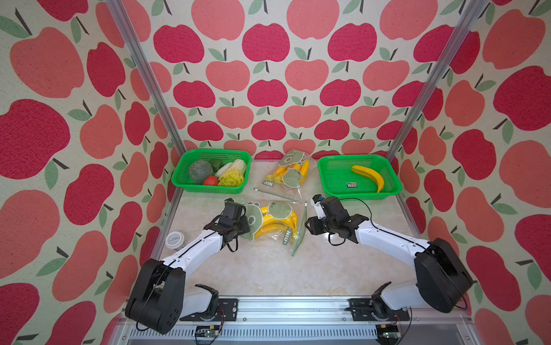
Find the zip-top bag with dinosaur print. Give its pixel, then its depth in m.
(275, 220), 0.884 m
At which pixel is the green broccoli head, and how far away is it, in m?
(199, 170), 1.048 m
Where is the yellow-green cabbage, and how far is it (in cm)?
(231, 174), 102.8 cm
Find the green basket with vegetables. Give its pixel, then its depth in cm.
(210, 170), 108.0 cm
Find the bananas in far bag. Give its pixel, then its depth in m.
(277, 176), 1.089 m
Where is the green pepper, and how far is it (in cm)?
(216, 164), 115.0 cm
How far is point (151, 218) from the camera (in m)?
0.900
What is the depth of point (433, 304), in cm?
45.7
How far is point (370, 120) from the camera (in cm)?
108.2
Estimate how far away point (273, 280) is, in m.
0.826
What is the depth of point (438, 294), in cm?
43.1
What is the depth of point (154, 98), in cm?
93.6
